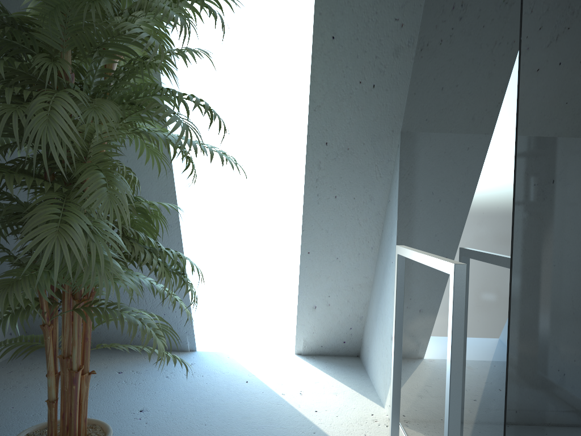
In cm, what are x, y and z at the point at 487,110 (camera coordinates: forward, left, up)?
(133, -52, 29)

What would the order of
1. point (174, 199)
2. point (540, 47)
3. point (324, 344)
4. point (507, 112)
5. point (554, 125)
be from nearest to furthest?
point (507, 112) < point (540, 47) < point (554, 125) < point (174, 199) < point (324, 344)

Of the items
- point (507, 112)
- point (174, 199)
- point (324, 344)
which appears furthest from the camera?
point (324, 344)

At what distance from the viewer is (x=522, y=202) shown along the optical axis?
7.84 ft

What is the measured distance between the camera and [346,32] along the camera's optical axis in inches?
82.8

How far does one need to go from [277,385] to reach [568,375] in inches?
57.7

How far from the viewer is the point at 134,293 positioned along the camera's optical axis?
3074 mm

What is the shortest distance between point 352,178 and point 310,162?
231 mm

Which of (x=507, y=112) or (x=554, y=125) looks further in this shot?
(x=554, y=125)

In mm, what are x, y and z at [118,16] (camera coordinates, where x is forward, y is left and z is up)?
(1496, 510, 598)

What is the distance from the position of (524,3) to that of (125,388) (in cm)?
262

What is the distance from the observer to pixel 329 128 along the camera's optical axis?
2375 millimetres

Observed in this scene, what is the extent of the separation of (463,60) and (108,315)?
1.29m

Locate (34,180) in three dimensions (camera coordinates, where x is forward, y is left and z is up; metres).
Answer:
(1.39, 0.71, 0.10)

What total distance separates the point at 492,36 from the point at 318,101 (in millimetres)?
1057

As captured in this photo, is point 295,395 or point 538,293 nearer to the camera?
point 538,293

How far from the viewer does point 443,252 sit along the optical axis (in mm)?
1664

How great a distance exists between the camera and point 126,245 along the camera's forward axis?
1505mm

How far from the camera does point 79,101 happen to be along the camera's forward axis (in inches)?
49.1

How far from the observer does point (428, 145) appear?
189 centimetres

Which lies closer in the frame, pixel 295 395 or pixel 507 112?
pixel 507 112

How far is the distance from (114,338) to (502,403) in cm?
274

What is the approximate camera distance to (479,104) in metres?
1.39
